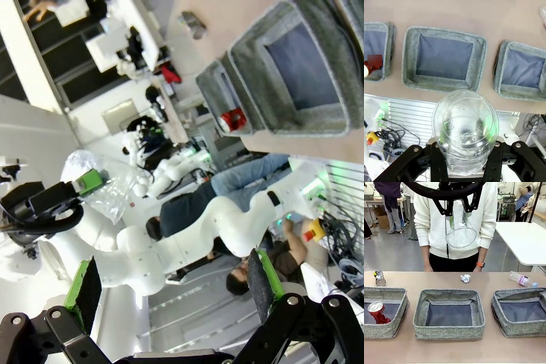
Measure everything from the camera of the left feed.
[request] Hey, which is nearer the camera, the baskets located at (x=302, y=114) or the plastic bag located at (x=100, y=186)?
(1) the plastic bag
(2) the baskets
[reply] 1
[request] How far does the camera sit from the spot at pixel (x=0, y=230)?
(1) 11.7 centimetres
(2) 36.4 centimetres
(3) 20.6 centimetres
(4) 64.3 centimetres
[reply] 2
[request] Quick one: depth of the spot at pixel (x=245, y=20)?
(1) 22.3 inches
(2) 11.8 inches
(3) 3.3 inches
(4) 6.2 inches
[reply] 1
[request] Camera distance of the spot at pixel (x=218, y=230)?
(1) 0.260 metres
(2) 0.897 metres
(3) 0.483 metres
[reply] 2
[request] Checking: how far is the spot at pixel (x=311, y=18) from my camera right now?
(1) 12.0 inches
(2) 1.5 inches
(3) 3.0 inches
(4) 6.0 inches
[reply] 1
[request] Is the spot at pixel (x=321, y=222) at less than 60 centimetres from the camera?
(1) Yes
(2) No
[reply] 2
